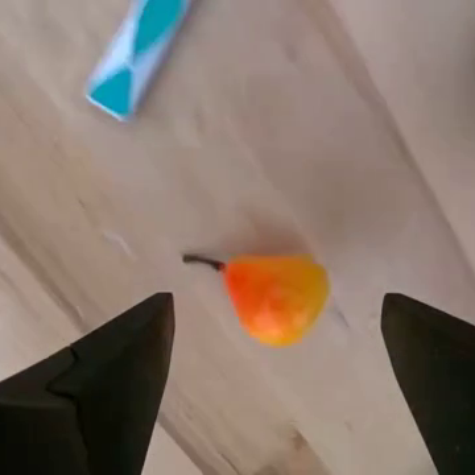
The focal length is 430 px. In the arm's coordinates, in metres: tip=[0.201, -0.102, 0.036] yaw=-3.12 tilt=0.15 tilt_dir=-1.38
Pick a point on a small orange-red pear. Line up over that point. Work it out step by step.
Small orange-red pear: at (279, 284)
Where the gripper would land: (277, 289)
Error right in the image ≈ 0.001 m
Error up in the image ≈ 0.001 m
Image right, in the arm's axes = (cos(yaw), sin(yaw)) = (cos(-3.12), sin(-3.12)) = (-1.000, -0.022)
Image up, in the arm's axes = (-sin(yaw), cos(yaw)) = (0.022, -1.000)
Move = error right · image right + error up · image up = 0.001 · (-1.000, -0.022) + 0.001 · (0.022, -1.000) = (-0.001, -0.001) m
Goal = tip + move = (0.201, -0.102) + (-0.001, -0.001) = (0.200, -0.103) m
Distance to move = √((-0.001)² + (-0.001)²) = 0.001 m
Lined up before moving (within 0.02 m)? 0.001 < 0.02, so yes
